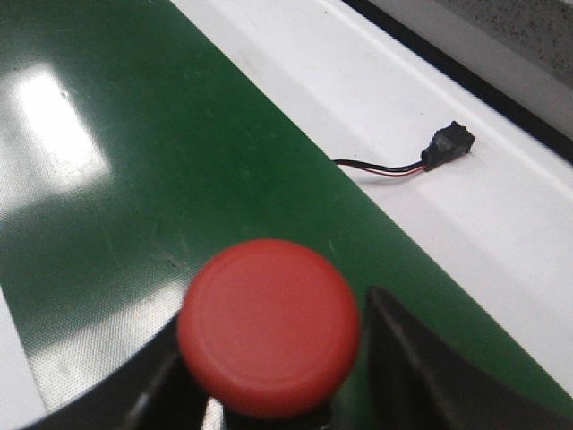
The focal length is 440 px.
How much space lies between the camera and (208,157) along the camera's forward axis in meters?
0.216

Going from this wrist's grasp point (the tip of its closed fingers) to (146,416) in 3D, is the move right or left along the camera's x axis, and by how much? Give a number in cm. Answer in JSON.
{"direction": "left", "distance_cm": 2.3}

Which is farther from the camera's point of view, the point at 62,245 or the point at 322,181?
the point at 322,181

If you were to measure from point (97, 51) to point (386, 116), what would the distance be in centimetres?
20.3

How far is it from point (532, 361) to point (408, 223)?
0.126 meters

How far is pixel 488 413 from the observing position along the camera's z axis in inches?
2.47

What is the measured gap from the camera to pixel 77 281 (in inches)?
6.87

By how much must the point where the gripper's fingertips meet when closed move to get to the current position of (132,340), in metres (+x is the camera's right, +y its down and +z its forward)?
(-0.058, 0.018, 0.045)

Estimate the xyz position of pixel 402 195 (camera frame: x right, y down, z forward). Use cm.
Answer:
(7.8, -0.6, 28.9)

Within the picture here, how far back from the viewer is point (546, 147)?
31.8 centimetres

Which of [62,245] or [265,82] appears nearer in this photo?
[62,245]

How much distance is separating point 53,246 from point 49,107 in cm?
8.8

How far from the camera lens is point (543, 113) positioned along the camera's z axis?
312 mm

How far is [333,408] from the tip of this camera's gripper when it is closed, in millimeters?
51

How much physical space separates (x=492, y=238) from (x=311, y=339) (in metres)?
0.229

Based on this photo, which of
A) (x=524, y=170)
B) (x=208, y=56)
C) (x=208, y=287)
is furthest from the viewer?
(x=524, y=170)

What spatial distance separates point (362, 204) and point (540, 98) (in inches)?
7.60

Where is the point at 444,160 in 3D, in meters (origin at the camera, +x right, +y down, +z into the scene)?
(0.111, -0.030, 0.305)

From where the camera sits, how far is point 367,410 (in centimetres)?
14.9

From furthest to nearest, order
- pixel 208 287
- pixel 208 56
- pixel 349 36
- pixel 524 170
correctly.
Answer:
1. pixel 349 36
2. pixel 524 170
3. pixel 208 56
4. pixel 208 287

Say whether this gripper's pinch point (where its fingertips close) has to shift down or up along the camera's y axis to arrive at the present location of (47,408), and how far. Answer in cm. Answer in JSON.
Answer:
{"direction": "down", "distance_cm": 3.5}

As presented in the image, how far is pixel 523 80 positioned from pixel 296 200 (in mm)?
211

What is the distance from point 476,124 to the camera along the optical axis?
330 millimetres

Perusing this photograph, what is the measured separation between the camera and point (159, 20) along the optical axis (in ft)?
0.933

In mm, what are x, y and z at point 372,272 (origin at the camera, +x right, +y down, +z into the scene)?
(36, 28, 179)

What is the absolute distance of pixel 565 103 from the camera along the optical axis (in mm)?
292
